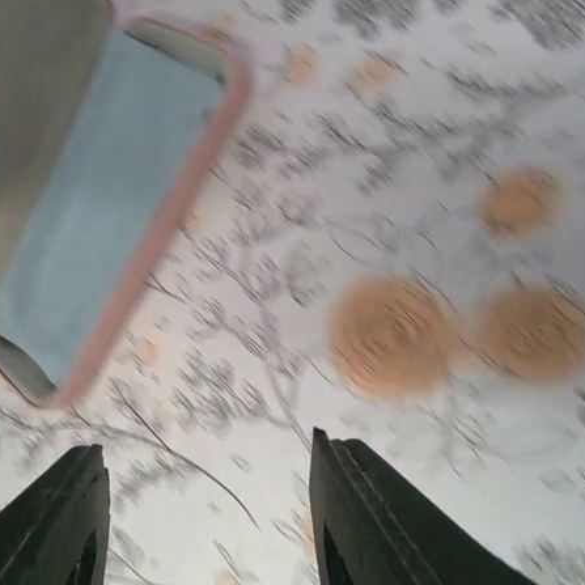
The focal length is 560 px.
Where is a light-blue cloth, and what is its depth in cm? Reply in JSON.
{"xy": [151, 101], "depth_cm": 24.6}
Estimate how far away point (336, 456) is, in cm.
9.2
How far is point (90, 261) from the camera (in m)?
0.249
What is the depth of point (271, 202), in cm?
20.9
